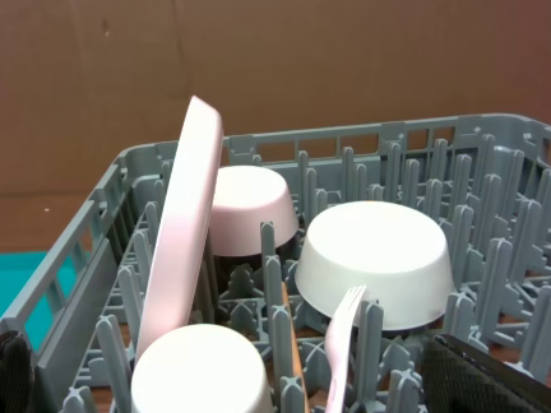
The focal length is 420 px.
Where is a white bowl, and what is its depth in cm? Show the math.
Position in the image: (375, 245)
Edges: (304, 245), (452, 282)
Size in pixels = √((452 − 304)² + (282 − 245)²) = 153 px
Actual size ≈ 10.2 cm
Distance from the camera = focal length × actual size ÷ size in pixels = 420 × 10.2 ÷ 153 = 28.0 cm
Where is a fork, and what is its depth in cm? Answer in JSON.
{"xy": [338, 333], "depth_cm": 24.3}
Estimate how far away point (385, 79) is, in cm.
53.8
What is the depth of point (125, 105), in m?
0.599
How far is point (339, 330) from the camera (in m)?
0.243
